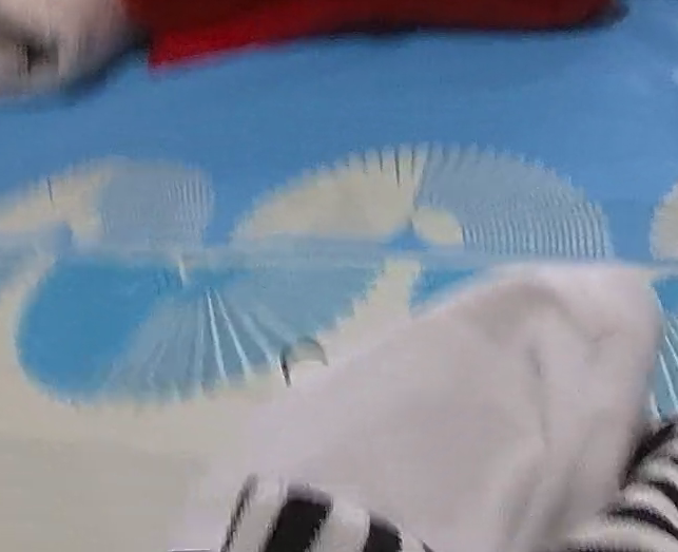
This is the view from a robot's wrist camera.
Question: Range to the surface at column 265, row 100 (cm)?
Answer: About 81.3 centimeters from the camera.

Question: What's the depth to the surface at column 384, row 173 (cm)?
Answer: Looks like 64.9 centimeters.

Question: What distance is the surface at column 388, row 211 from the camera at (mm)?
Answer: About 602 millimeters.

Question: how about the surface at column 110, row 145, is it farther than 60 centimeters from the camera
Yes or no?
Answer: Yes.

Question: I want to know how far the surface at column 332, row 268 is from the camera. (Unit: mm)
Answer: The camera is 556 millimeters from the surface at column 332, row 268.

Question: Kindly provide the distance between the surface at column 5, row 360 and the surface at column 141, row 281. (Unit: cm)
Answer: About 11.9 centimeters, straight-line.

